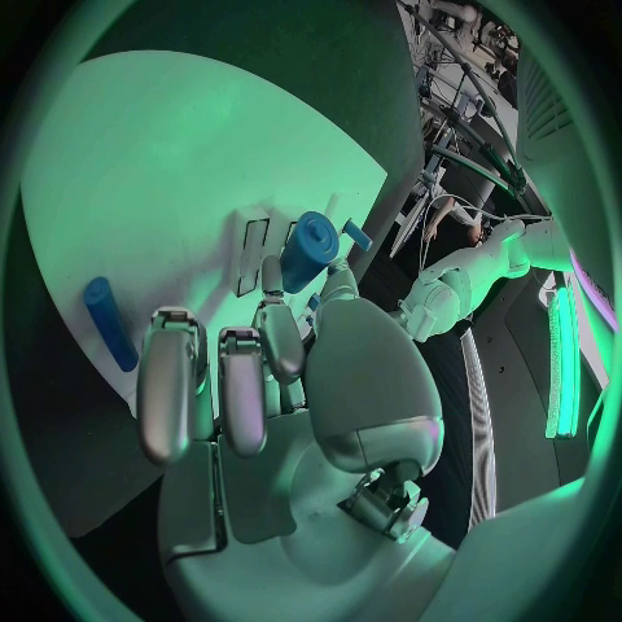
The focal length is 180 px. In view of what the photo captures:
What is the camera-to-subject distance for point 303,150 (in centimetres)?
11.1

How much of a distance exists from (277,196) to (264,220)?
0.026m

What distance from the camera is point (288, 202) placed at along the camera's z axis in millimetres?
134

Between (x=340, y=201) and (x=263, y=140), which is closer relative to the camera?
(x=263, y=140)

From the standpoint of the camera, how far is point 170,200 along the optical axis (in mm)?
65

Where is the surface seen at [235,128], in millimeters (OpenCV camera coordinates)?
(-37, -76, 68)

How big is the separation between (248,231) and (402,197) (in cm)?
55.4

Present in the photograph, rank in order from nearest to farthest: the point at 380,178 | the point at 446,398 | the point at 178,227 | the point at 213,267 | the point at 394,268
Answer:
the point at 178,227, the point at 213,267, the point at 380,178, the point at 446,398, the point at 394,268

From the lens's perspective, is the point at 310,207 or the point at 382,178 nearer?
the point at 310,207

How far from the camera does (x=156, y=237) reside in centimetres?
6.8

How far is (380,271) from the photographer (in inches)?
76.87

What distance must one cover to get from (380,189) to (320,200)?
7.70 inches

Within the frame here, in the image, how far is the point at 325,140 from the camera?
11.9cm

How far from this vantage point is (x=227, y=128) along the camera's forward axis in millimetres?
65

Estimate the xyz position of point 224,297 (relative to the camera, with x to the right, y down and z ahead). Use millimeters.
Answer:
(-70, -9, 142)

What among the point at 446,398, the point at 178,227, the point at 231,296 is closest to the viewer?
the point at 178,227

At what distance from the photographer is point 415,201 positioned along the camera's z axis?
4.142ft

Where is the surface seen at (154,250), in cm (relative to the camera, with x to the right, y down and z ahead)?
(-8.1, -2.6, 7.1)

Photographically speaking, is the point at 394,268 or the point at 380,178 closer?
the point at 380,178

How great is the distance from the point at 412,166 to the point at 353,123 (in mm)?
371

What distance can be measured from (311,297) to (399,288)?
1.983 m

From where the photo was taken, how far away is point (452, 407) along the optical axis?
4.175 ft

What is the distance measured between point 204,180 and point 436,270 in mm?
381
